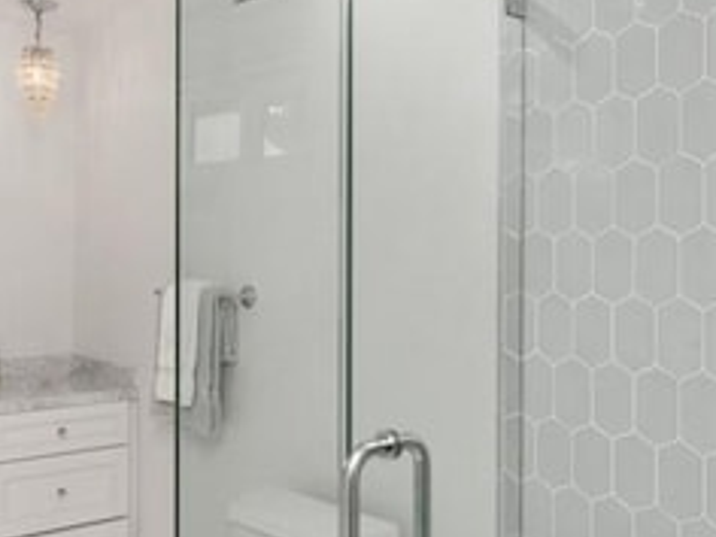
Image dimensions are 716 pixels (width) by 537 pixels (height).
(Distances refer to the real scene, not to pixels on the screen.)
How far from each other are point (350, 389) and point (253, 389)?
7.8 inches

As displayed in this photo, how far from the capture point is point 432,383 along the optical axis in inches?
59.8

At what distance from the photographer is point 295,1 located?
1351mm

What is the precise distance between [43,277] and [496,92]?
246cm

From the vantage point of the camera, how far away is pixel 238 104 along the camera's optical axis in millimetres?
1420

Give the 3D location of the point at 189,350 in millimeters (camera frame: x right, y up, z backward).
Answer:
(-288, -138, -1524)

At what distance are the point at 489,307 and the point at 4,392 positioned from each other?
2.15 metres

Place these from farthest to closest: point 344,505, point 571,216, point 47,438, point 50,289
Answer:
point 50,289 → point 47,438 → point 571,216 → point 344,505

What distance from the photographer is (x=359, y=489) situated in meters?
1.34

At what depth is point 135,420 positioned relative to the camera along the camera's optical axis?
3.23 metres

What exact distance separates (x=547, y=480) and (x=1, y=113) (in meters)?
2.64

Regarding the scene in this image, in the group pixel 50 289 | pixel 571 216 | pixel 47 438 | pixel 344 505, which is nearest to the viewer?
pixel 344 505

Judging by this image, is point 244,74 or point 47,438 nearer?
point 244,74

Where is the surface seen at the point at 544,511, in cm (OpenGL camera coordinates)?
(32, -42, -163)

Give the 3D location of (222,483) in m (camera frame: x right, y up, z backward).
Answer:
(-0.22, -0.35, -1.48)

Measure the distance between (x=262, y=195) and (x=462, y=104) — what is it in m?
0.38

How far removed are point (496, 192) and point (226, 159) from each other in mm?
480

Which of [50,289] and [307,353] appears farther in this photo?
[50,289]

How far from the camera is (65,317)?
360 centimetres

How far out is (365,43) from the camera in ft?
4.42

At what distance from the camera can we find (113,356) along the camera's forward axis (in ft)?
11.1

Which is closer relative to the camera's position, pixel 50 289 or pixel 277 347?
pixel 277 347

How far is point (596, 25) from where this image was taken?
5.04 ft
